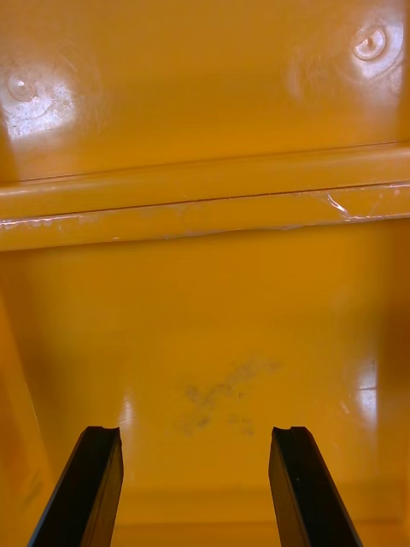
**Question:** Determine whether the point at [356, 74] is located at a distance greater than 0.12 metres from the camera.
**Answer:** yes

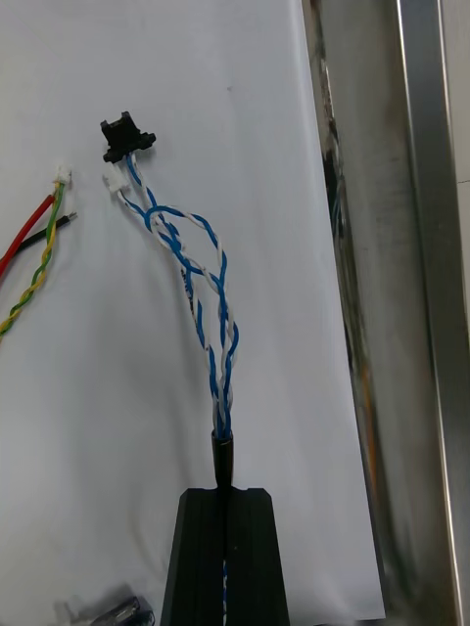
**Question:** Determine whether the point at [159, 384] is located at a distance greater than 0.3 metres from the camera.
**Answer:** no

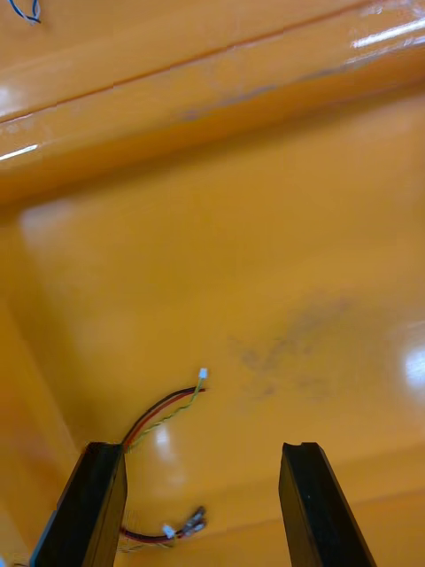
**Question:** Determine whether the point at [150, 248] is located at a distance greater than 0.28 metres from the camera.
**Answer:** no

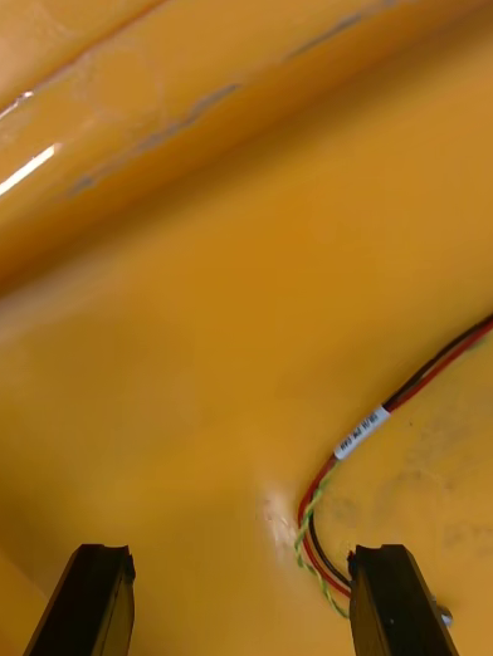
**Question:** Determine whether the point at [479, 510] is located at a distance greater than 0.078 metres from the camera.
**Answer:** yes

